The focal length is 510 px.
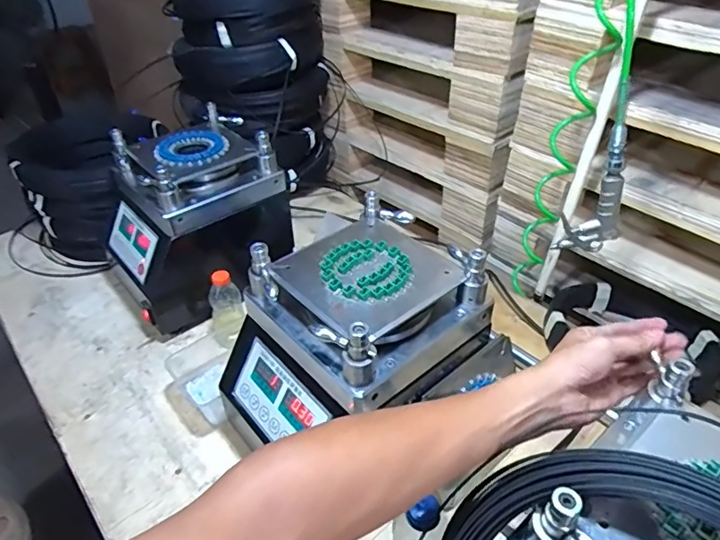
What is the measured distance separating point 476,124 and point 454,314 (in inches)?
23.21

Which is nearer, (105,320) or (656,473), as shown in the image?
(656,473)

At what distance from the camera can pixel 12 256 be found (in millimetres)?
1118

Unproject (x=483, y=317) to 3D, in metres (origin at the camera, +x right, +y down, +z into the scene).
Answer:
(0.147, 0.057, 0.600)

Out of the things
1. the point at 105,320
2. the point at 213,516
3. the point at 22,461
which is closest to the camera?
the point at 213,516

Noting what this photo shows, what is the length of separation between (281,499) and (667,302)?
812 mm

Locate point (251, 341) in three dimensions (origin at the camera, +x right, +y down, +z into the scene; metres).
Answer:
(-0.136, 0.090, 0.635)

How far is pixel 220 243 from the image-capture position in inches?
39.03

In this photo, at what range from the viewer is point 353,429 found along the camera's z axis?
0.351 metres

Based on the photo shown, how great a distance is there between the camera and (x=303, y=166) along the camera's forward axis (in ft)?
4.016

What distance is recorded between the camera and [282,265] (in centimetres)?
59.8

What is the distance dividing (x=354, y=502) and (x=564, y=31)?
796mm

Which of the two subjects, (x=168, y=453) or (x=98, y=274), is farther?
(x=98, y=274)

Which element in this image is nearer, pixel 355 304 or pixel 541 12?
pixel 355 304

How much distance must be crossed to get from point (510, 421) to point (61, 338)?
836mm

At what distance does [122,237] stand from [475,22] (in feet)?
2.436

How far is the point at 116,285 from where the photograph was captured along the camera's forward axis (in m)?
1.015

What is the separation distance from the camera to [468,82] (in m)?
1.000

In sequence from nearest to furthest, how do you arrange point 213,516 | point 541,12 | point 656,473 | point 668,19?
point 213,516 → point 656,473 → point 668,19 → point 541,12

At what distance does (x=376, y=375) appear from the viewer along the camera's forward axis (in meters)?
0.507

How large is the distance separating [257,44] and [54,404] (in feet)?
2.619

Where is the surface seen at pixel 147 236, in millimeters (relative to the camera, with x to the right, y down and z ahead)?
(-353, -56, 843)

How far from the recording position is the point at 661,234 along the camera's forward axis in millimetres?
945
